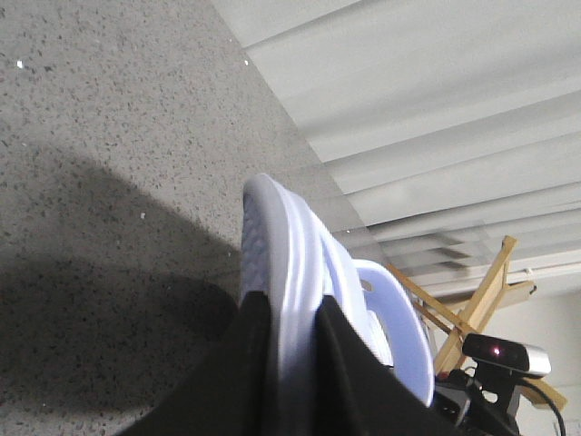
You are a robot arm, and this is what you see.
Q1. In this picture, how far from the camera is pixel [551, 156]? No need to be exact. Reply in plain English.
A1. It's 29 inches away.

Q2. Depth to pixel [466, 109], please. No need to be exact. Reply in plain English.
A2. Roughly 22 inches.

Q3. Which of pixel [141, 172] and pixel [73, 159] is at the front, depth-wise? Reply in plain English.
A3. Pixel [73, 159] is closer to the camera.

Q4. I want the depth gap: how far behind pixel [35, 154] is pixel [363, 102]? No need to be exact. Reply in plain English.
A4. The gap is 15 inches.

Q5. What is the Euclidean distance between pixel [73, 159] and pixel [141, 172]? No need to be exact. Reply in plain English.
A5. That's roughly 2 inches.

Q6. Does pixel [76, 37] fall at a range of less than 10 inches from the camera?
A6. yes

Q7. In three-dimensional space, how far apart are pixel [551, 156] and pixel [76, 37]? No need to be exact. Reply in plain English.
A7. I get 29 inches.

